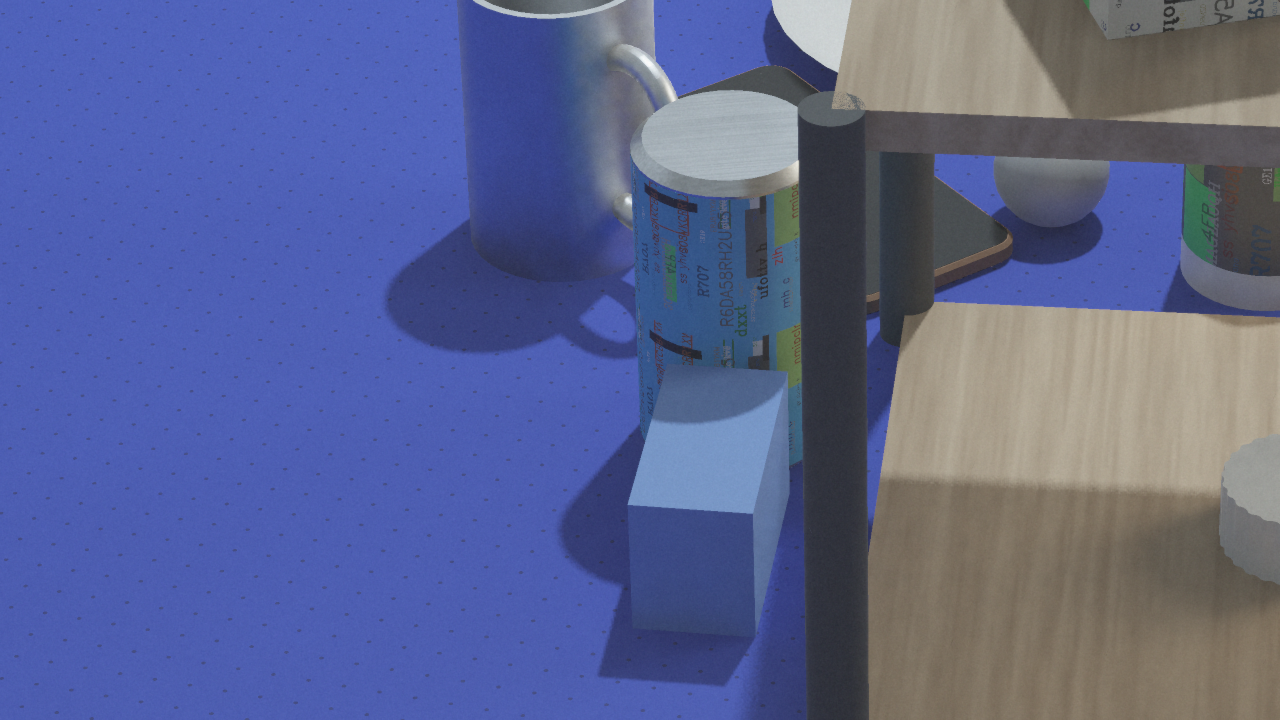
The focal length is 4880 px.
sensor-to-mug near (x=555, y=130) distance: 1.75 meters.
measured depth of the spot at (x=552, y=31): 1.73 meters.
Distance (the spot at (x=557, y=274), the block near (x=709, y=500)): 0.22 meters.
3D dist the mug near (x=555, y=130) to the spot at (x=300, y=615): 0.23 meters.
d(the can near (x=718, y=242), the spot at (x=848, y=130)): 0.23 meters.
distance camera to the block near (x=709, y=500): 1.58 meters.
camera depth of the spot at (x=848, y=130): 1.39 meters.
